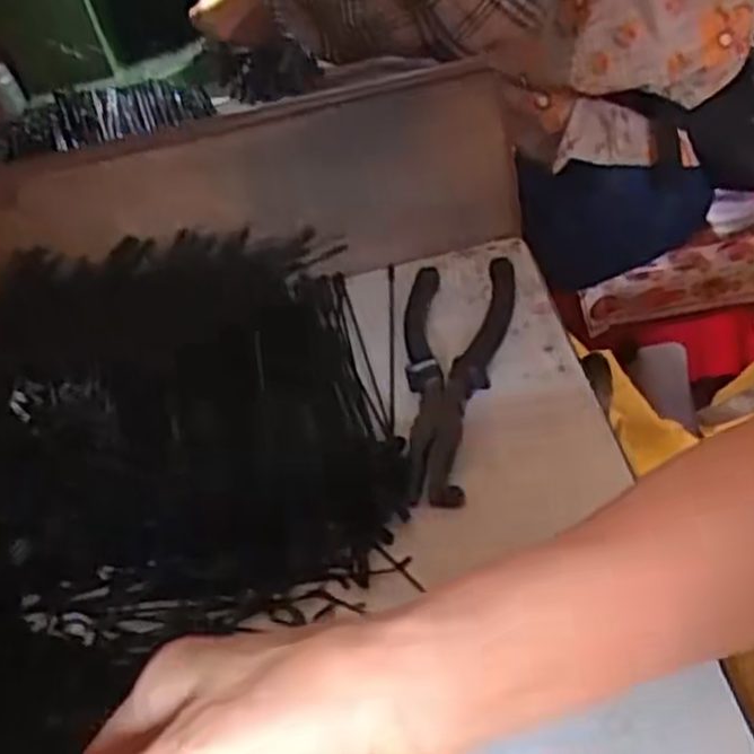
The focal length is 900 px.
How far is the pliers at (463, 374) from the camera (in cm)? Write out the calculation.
Edges: (498, 257), (432, 507)
Physical span parallel to the image plane: about 13.9 cm
Apparent span = sqrt((498 - 432)^2 + (507 - 257)^2) = 259 px
Distance = focal length * physical span / apparent span = 900 * 13.9 / 259 = 48.3 cm
